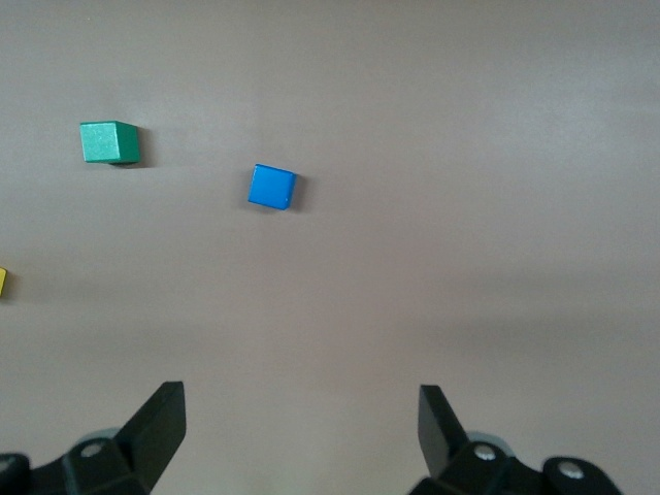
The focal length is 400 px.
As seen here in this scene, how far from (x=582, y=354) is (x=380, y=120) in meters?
0.445

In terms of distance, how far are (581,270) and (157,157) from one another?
2.018 feet

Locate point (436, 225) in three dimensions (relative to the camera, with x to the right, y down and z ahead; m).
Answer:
(0.145, -0.033, 0.555)

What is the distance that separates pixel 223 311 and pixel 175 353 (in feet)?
0.331

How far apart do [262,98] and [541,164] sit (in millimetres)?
388

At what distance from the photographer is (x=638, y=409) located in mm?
585

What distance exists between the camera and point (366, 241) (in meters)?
0.562

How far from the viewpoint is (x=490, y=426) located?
60.0cm

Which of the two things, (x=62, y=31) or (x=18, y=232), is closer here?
(x=62, y=31)

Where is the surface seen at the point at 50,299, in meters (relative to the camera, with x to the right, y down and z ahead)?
(-0.425, 0.076, 0.595)

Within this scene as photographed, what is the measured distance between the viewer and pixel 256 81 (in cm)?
53.4

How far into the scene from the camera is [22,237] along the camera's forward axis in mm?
581

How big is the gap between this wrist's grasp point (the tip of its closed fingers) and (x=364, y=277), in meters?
0.411

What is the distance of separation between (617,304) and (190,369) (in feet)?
2.070

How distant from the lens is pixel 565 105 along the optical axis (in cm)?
52.3

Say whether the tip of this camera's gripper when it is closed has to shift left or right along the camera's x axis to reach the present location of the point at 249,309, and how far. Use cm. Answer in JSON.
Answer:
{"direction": "left", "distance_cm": 11.2}

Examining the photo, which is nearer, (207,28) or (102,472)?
(102,472)

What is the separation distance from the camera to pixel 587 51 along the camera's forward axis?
20.13 inches

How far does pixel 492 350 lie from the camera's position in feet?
1.903

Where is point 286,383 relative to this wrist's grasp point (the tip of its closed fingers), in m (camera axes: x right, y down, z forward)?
(-0.059, 0.142, 0.437)

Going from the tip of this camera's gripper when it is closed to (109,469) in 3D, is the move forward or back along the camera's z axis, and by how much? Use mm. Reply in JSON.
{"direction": "back", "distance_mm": 64}

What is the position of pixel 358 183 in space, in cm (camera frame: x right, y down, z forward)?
(3.5, -9.1, 55.0)

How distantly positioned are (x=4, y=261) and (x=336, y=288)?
1.626 feet

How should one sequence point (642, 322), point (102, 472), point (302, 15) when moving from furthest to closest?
point (642, 322)
point (302, 15)
point (102, 472)

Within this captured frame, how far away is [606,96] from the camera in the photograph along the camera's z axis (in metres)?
0.519

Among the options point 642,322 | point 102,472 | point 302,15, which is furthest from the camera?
point 642,322

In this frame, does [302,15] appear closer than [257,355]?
Yes
